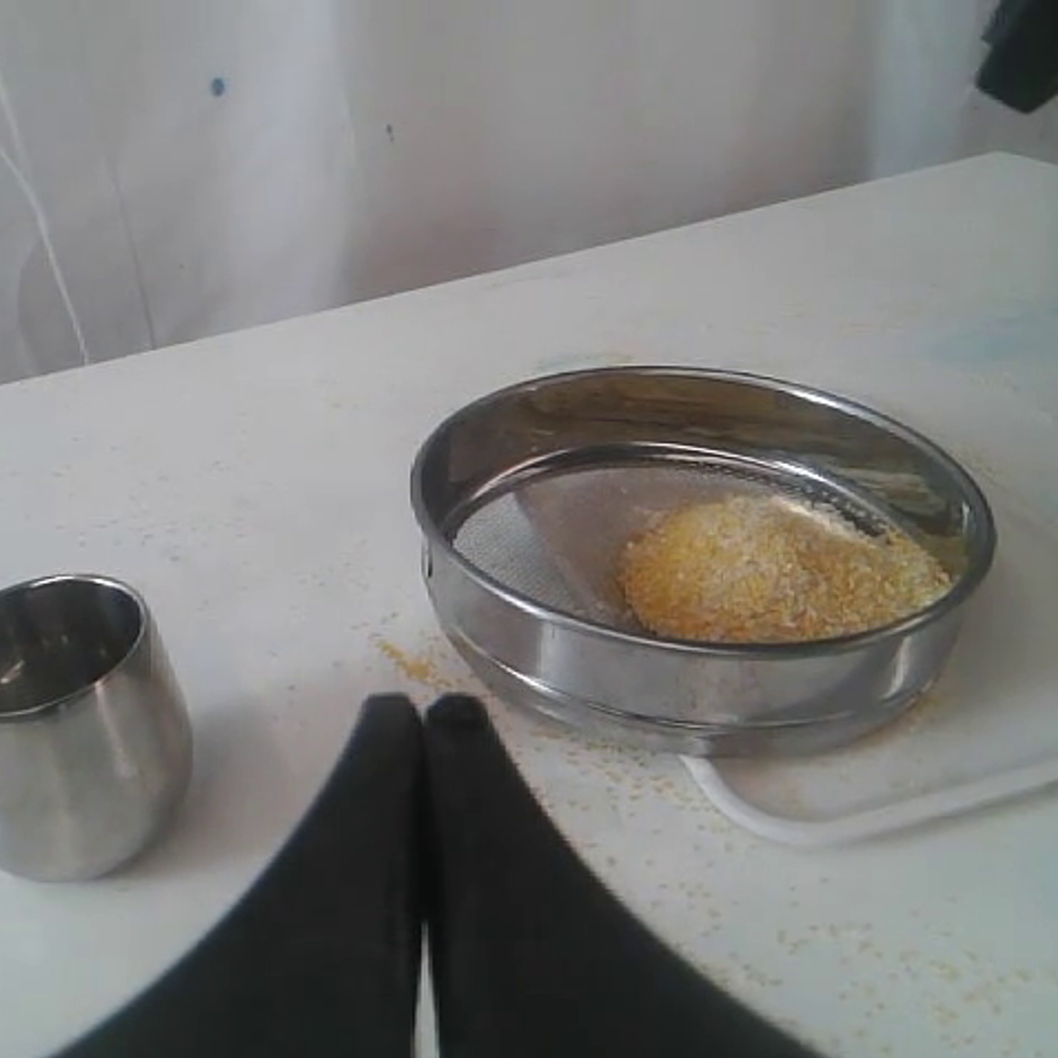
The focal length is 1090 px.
Gust hitting the steel cup on its outward-facing side: would it move left or right in the photo?
Right
To widen the gap between the steel cup and the sieve, which way in the picture should the steel cup be slid, left or right?
Left
Is a leftward sweep from the image centre the one that risks meeting the sieve?
No
Which of the sieve or the steel cup survives longer if the picture is cropped downward from its top?
The steel cup
If both were identical tools, which would look smaller to this wrist camera, the sieve or the steel cup?
The sieve
If rows were numbered upward starting from the bottom edge, which of the steel cup or the sieve would be in a lower-numbered row?
The steel cup
